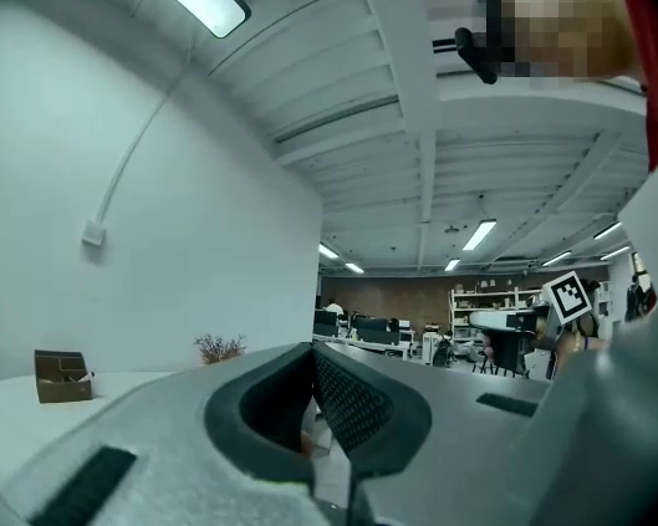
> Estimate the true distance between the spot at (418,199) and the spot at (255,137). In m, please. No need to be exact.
2.11
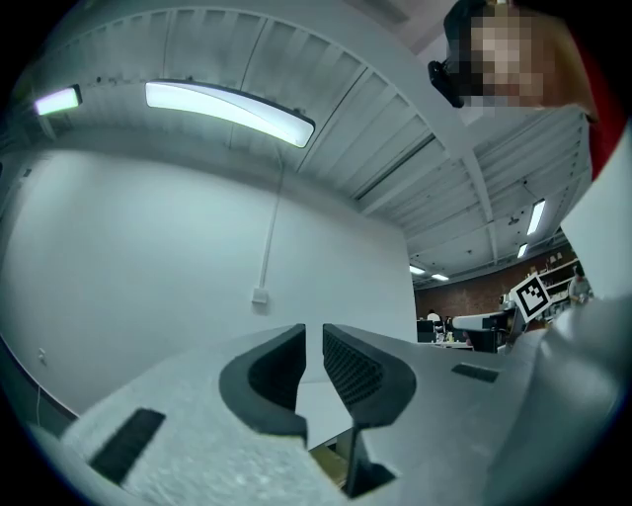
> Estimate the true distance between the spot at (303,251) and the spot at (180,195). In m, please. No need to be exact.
1.05
